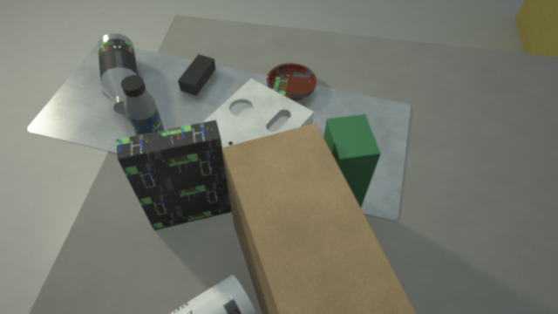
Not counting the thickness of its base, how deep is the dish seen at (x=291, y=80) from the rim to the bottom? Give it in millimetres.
12

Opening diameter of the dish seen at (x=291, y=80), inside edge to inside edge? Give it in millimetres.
80

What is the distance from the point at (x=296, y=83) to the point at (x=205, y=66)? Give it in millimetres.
166

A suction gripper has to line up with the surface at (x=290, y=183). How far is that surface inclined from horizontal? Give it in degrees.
0

